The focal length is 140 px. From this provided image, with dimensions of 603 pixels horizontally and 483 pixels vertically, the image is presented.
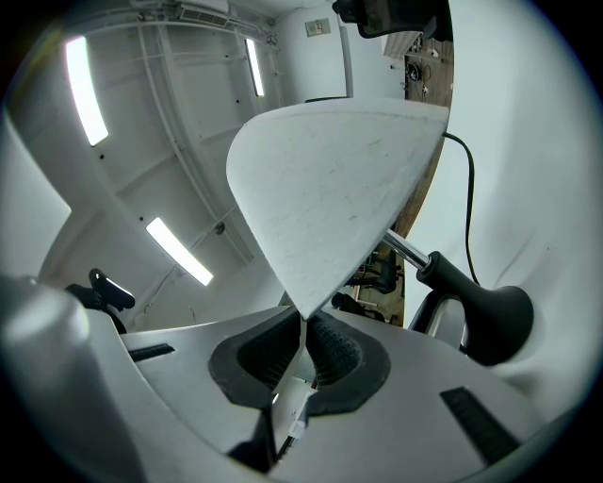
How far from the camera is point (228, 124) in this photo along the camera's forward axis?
7.295 ft

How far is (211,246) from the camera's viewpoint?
2.635 m

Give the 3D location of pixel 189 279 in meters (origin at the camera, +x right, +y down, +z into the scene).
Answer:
(-2.178, 0.818, 2.238)

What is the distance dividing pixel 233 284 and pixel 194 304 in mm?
1008

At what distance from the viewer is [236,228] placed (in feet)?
9.602

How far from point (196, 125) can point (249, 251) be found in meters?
2.911

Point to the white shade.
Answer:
[330,199]

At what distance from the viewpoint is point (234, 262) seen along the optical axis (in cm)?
332.5

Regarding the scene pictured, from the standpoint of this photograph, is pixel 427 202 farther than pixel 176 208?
No

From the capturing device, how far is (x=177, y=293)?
6.567 feet

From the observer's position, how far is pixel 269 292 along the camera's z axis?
302.5 cm

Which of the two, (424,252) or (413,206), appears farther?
(413,206)

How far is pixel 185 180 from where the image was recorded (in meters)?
1.877

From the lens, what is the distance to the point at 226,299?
291.6cm

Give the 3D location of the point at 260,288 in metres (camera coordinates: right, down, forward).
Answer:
(-0.999, 1.187, 3.115)

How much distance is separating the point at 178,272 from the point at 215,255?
3.950 feet

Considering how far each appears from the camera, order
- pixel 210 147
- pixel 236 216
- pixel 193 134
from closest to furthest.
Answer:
pixel 193 134
pixel 210 147
pixel 236 216

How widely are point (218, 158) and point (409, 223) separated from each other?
3.857 m
